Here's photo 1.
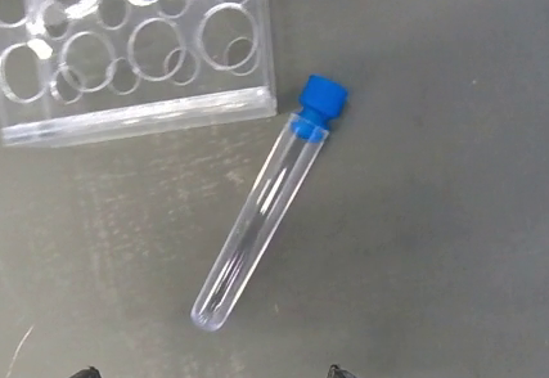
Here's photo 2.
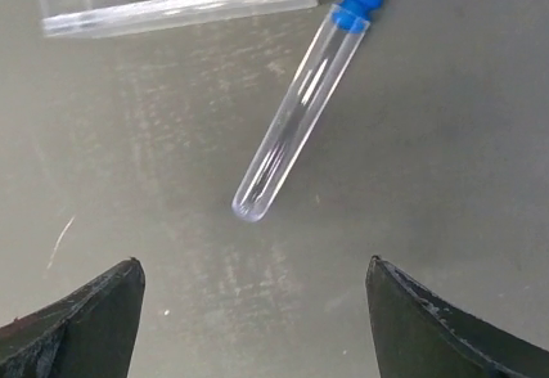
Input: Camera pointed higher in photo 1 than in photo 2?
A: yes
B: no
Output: A
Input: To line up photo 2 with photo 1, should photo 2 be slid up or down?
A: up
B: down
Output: B
